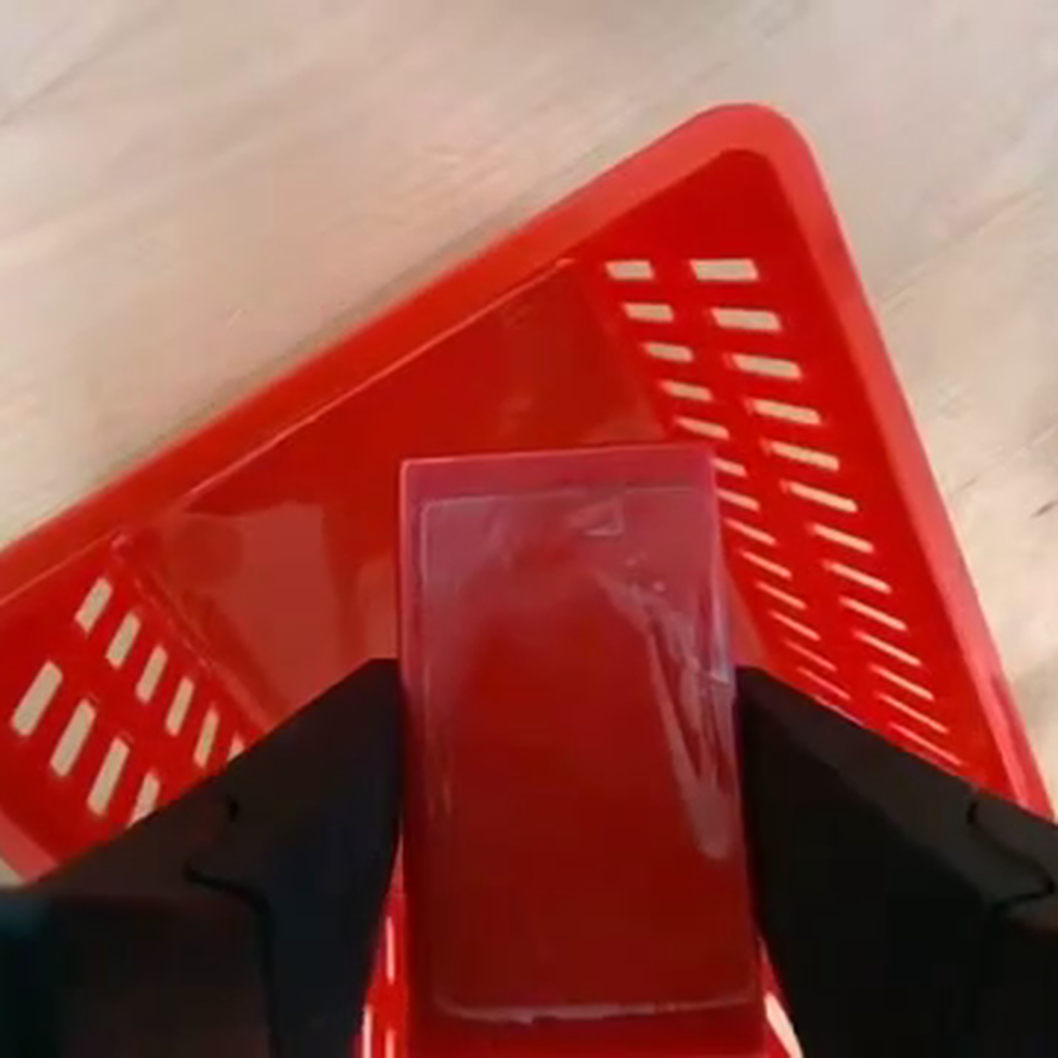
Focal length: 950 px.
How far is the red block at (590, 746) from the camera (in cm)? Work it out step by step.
True size ~ 3.2 cm
Opposite edges: (408, 759), (737, 736)
Size in pixels = sqrt((737 - 408)**2 + (759 - 736)**2) = 330 px
Depth = focal length * true size / size in pixels = 950 * 3.2 / 330 = 9.2 cm
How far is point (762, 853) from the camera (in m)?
0.090
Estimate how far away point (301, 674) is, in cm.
16.6
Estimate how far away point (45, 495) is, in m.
0.149
